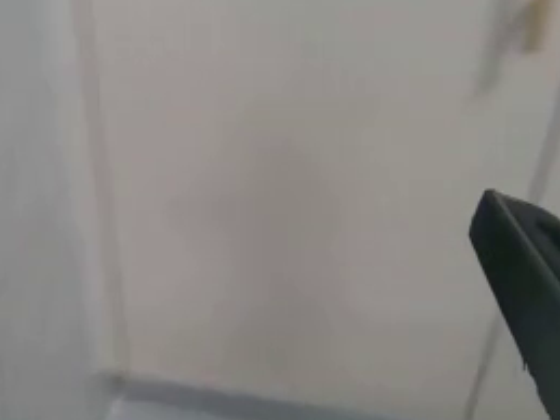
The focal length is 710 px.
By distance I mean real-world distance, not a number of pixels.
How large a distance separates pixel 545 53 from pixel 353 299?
272mm

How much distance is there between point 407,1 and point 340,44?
56mm

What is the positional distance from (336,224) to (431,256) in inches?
3.54

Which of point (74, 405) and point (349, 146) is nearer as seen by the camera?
point (349, 146)

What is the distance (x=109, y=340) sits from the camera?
2.481ft

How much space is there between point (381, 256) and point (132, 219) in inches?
9.23

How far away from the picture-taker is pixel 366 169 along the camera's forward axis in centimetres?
61.3

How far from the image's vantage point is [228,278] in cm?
68.9

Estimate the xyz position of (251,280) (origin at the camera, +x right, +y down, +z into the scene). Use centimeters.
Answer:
(-2.9, 6.8, 68.7)

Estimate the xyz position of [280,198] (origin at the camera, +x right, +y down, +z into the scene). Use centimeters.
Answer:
(-0.2, -1.1, 63.5)

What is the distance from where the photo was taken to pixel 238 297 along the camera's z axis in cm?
70.1

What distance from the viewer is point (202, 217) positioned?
25.75 inches

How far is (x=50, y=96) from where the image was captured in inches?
23.30

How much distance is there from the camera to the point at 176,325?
732mm

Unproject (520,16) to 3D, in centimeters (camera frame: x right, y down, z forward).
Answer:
(16.7, -13.7, 53.5)

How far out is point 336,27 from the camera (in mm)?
549

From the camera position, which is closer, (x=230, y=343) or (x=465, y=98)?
(x=465, y=98)

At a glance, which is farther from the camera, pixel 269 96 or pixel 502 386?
pixel 502 386

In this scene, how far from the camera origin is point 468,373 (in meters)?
0.72

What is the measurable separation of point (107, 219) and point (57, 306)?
97 mm

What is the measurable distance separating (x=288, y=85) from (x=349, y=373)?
322 mm
